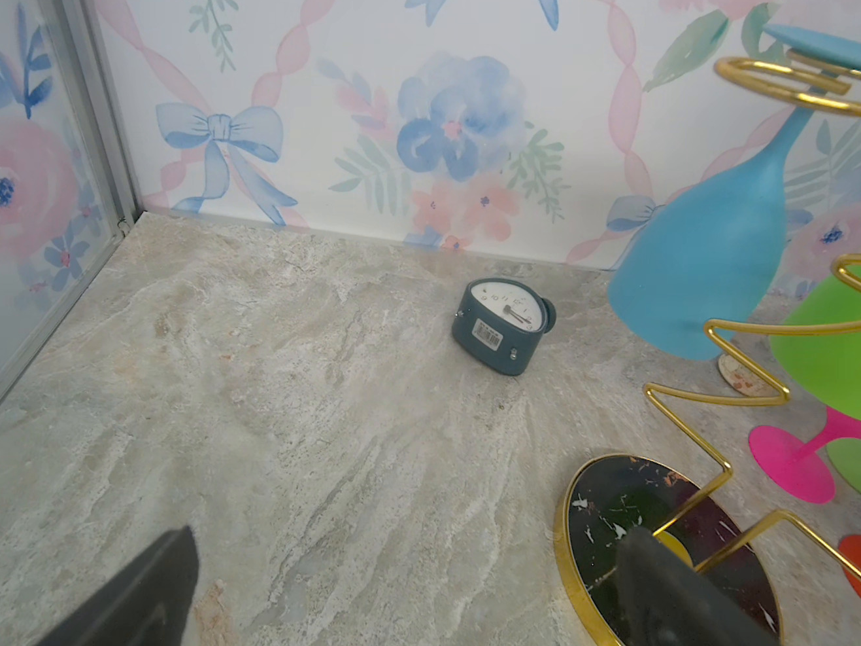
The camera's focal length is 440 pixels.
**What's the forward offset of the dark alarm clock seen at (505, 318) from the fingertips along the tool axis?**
30.1 centimeters.

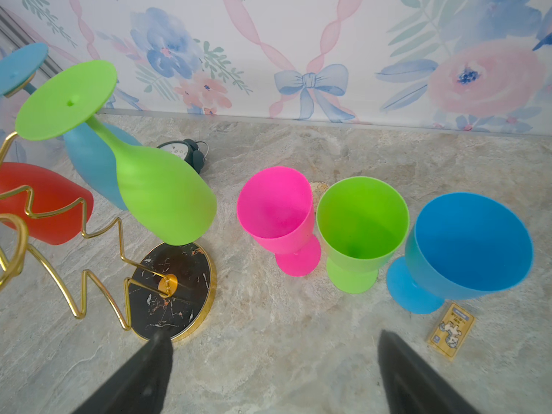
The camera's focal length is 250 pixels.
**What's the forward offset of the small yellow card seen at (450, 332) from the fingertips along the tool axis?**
14.1 centimeters.

